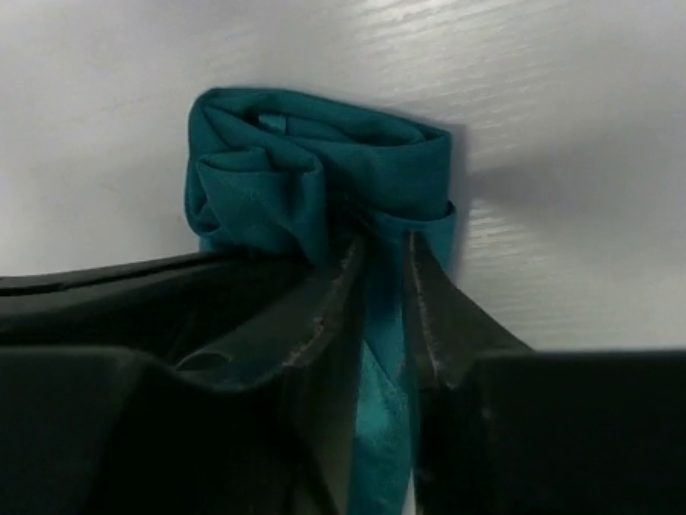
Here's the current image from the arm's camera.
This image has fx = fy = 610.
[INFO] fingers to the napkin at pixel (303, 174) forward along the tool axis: 2.1 cm
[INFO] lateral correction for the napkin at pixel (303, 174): 2.2 cm to the left
